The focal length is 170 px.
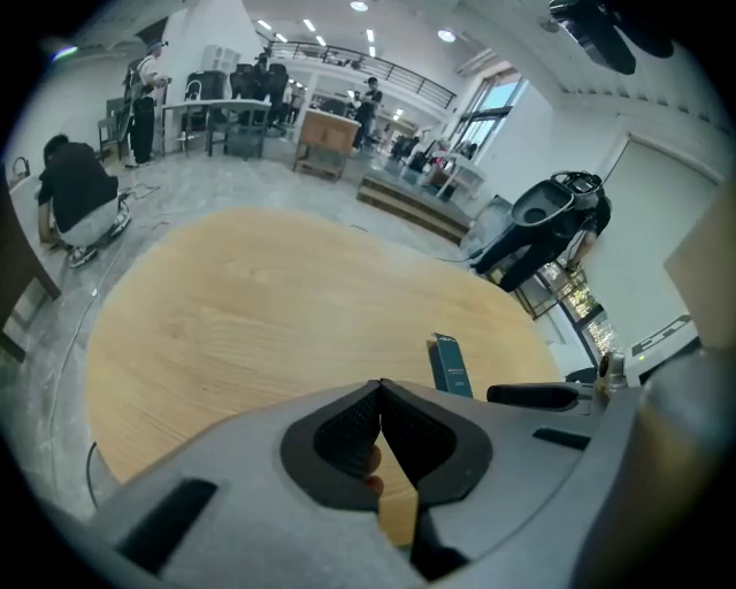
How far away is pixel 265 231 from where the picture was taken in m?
0.258

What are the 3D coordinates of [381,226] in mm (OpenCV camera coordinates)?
(62, -636, 1555)

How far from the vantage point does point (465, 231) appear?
2.298 meters

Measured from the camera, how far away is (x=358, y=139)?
2.751 meters

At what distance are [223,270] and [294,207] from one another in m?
1.279

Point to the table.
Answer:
[229,310]

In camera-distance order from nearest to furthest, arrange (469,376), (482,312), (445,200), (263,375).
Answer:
(263,375) < (469,376) < (482,312) < (445,200)

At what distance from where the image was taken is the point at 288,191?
1.347m

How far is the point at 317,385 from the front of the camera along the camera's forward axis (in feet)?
0.508

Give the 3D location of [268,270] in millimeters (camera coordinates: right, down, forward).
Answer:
(-145, -32, 215)

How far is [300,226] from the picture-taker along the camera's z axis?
30.4cm

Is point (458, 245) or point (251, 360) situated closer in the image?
point (251, 360)

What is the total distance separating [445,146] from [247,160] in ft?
16.814

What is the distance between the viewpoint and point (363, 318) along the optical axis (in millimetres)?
229

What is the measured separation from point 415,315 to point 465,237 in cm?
214.4

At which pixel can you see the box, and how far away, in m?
(450, 366), 0.210 m

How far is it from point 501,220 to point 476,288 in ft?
5.441

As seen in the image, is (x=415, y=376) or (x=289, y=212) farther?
(x=289, y=212)

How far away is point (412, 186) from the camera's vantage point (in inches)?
93.64
